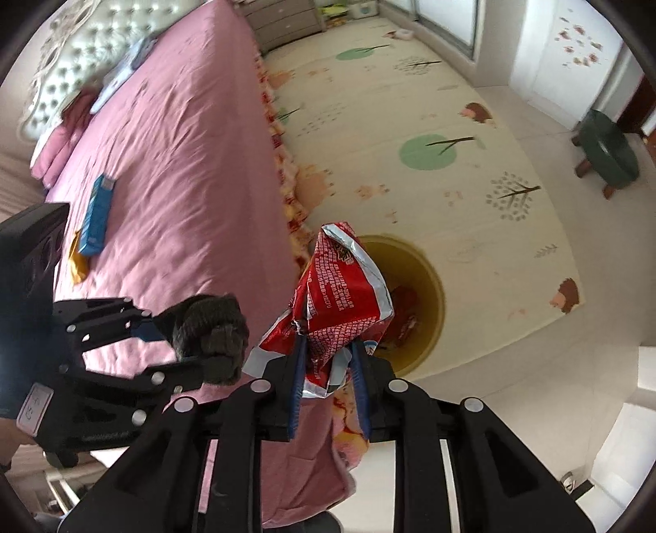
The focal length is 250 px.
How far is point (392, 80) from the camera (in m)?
0.819
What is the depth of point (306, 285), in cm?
12.0
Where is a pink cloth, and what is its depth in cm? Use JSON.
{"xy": [183, 139], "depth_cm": 33.4}
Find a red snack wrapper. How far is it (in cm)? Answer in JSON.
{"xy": [340, 302], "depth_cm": 11.4}
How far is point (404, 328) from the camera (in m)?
0.648
